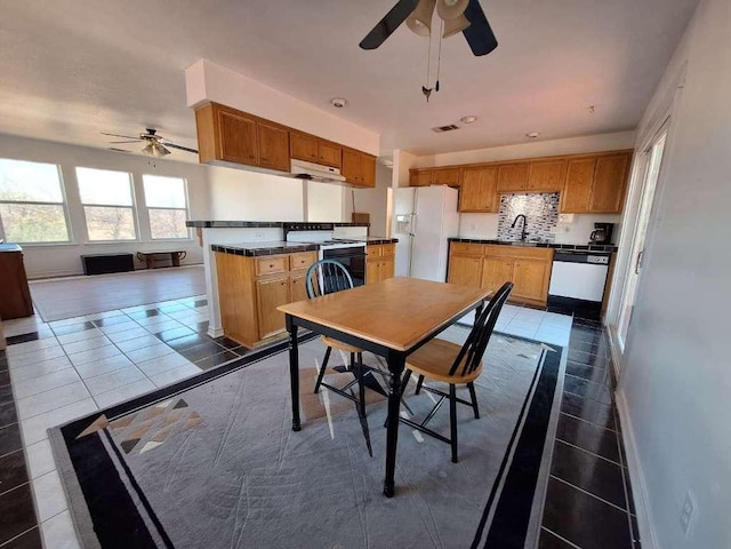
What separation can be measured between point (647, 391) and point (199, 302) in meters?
4.67

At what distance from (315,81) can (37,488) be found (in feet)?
10.7

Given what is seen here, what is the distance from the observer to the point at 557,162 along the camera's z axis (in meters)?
4.25

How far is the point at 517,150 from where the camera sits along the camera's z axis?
187 inches

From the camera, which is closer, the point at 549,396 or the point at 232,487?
the point at 232,487

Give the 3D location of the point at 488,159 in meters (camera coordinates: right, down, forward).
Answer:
(2.07, -1.93, 4.99)

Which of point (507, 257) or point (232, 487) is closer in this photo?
point (232, 487)

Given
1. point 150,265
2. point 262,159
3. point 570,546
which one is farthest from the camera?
point 150,265

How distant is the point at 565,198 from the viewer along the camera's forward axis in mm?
4250

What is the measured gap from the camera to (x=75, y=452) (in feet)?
5.03

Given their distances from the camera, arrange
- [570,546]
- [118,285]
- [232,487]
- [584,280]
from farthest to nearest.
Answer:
[118,285] → [584,280] → [232,487] → [570,546]

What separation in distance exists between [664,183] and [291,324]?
2.40 meters

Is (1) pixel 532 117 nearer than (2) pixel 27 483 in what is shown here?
No

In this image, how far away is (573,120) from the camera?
3.58 metres

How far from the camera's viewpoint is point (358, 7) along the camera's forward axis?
1.78m

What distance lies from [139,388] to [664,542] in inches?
112

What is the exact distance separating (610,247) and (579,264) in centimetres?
38

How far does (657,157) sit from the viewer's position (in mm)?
2771

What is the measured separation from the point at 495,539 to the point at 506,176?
15.2 ft

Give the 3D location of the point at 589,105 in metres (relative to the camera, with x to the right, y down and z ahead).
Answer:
(2.36, -1.77, 3.12)

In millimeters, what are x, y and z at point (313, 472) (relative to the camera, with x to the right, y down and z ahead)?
(-252, 960, 1438)

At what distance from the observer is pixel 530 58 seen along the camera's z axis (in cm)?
226

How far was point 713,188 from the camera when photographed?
1148 mm
